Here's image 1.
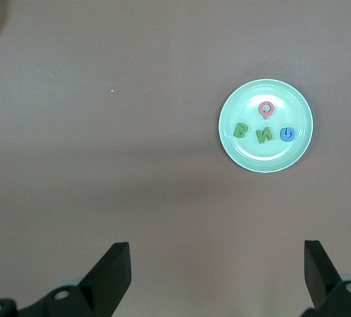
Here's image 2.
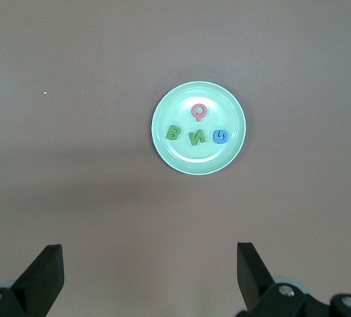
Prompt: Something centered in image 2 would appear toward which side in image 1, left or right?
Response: right

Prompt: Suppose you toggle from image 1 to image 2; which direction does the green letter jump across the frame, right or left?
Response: left

